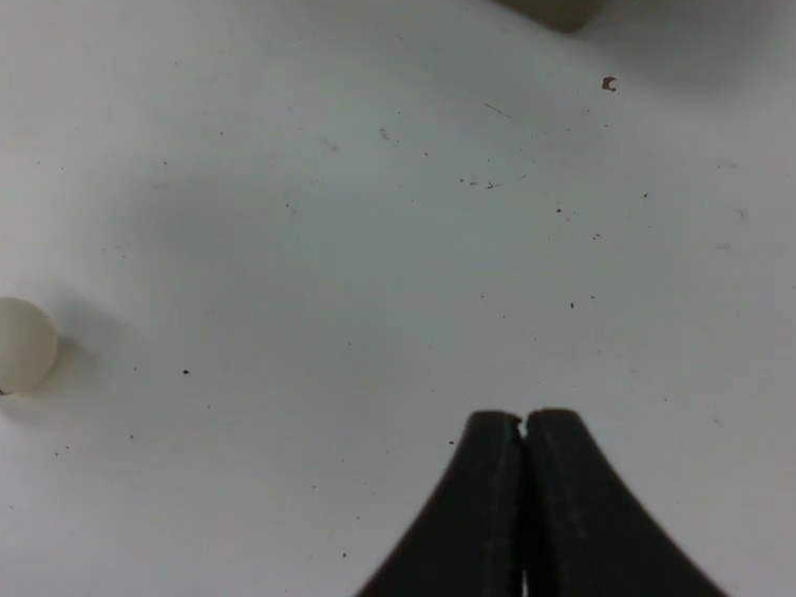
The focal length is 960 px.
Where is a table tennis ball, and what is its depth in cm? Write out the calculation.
Location: (3, 336)
Edge pixels: (3, 298), (3, 394)
Size in the image = 394 - 298 = 96 px
Real size ≈ 4.0 cm
Distance from the camera = focal length × real size / size in the image = 960 × 4.0 / 96 = 40.0 cm
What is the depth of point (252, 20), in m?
0.530
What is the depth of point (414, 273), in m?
0.463
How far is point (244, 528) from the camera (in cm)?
39.9
